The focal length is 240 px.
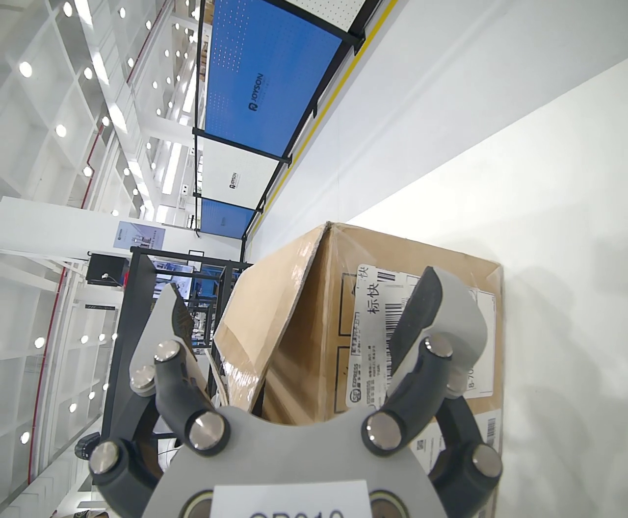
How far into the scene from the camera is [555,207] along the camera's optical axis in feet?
0.518

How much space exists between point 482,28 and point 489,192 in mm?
1133

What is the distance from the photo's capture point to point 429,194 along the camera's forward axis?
26.2 centimetres

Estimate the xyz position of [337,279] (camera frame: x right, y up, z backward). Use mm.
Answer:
(17, -12, -143)

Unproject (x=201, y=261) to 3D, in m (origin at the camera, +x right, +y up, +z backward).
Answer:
(-0.423, -0.005, -0.932)

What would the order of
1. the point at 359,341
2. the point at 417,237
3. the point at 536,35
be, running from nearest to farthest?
1. the point at 359,341
2. the point at 417,237
3. the point at 536,35

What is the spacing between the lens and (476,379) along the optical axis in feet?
0.557

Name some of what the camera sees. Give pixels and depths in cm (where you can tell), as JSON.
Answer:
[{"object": "shipping label", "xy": [373, 318], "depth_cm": 14.9}, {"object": "box", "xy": [314, 314]}]

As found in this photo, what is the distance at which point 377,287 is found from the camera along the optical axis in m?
0.147

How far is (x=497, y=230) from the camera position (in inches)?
7.60

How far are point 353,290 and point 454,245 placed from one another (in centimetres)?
14.5

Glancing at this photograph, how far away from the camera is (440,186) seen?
0.250m

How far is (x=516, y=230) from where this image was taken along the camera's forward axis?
0.180 meters

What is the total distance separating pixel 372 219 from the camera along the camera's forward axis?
0.352 meters

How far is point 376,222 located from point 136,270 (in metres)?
0.872

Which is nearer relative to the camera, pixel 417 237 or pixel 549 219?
pixel 549 219

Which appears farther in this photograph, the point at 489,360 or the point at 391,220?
the point at 391,220

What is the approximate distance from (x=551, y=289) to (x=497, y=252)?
0.152 feet
